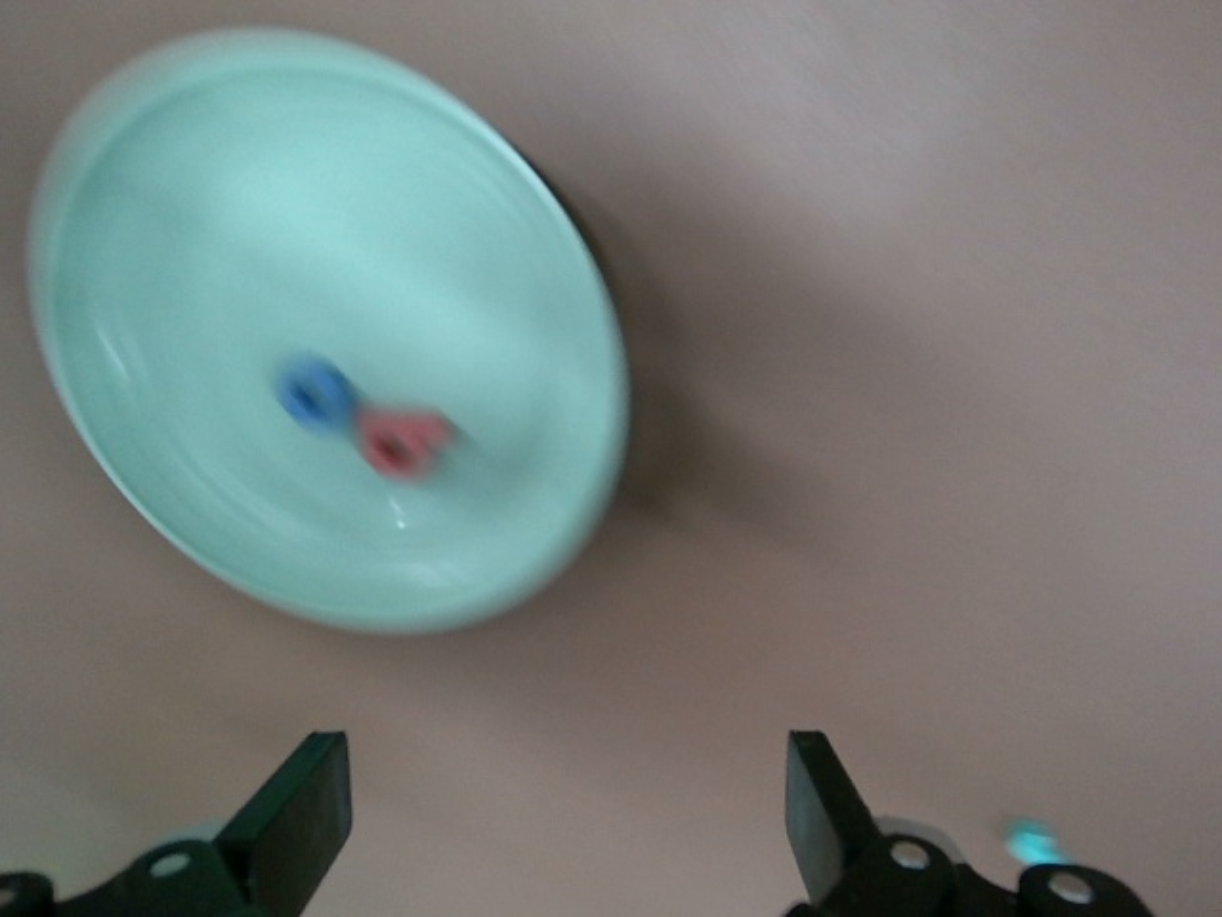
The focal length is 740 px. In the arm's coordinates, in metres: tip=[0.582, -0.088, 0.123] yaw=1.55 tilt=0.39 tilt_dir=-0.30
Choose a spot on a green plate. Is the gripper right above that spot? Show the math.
Green plate: pixel (212, 172)
Where the gripper would land: (626, 475)
Error right in the image: about -0.134 m
Error up in the image: about 0.110 m
Image right, in the arm's axes = (cos(yaw), sin(yaw)) = (cos(1.55), sin(1.55)) = (0.021, 1.000)
Image up, in the arm's axes = (-sin(yaw), cos(yaw)) = (-1.000, 0.021)
Move = error right * image right + error up * image up = -0.134 * (0.021, 1.000) + 0.110 * (-1.000, 0.021) = (-0.113, -0.132) m
Goal = tip + move = (0.582, -0.088) + (-0.113, -0.132) = (0.469, -0.220) m
Length of the move = sqrt((-0.113)^2 + (-0.132)^2) = 0.174 m
Lined up (within 0.02 m)? 0.174 >= 0.02, so no
